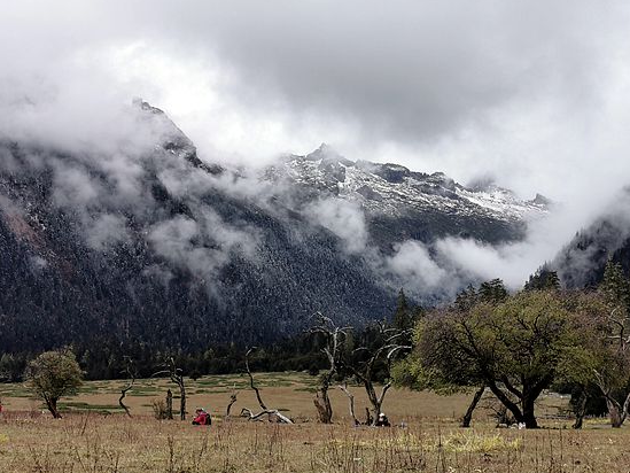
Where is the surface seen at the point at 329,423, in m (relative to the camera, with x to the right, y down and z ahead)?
(1.06, 13.25, 49.71)

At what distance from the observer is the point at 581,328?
49114 mm

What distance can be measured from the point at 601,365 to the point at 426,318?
1344 cm

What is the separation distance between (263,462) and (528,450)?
9971mm

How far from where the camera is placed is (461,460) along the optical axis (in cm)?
1985

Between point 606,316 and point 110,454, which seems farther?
point 606,316

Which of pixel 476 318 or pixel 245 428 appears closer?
pixel 245 428

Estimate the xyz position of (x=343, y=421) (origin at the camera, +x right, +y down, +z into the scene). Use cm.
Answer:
(214, 1383, 5218)

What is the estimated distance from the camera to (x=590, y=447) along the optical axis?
2645cm

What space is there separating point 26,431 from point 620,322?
44.8m

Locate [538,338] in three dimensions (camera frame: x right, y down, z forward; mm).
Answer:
(15094, 6881, 47458)

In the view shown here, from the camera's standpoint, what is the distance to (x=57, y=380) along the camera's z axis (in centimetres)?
7336

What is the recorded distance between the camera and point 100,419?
47.6m

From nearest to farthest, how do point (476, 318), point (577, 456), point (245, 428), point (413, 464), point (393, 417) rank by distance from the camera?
1. point (413, 464)
2. point (577, 456)
3. point (245, 428)
4. point (476, 318)
5. point (393, 417)

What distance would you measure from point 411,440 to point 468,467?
32.0ft

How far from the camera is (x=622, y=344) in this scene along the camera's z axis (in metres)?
57.5

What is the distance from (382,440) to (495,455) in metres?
4.73

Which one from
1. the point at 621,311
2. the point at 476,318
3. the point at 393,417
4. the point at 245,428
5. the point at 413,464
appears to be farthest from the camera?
the point at 393,417

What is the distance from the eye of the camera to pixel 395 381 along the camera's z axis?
7267 cm

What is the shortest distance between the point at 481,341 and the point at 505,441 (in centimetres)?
2201

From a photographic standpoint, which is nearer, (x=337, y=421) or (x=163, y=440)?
(x=163, y=440)

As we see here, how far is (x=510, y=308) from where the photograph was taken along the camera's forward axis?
165 feet

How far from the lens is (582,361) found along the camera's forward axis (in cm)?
4699
